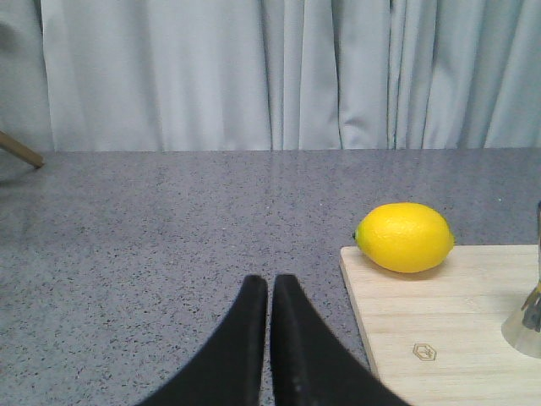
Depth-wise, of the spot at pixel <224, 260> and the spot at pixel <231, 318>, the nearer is the spot at pixel <231, 318>.
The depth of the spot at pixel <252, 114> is 70 cm.
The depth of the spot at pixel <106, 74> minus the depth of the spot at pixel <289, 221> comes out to 13 cm.
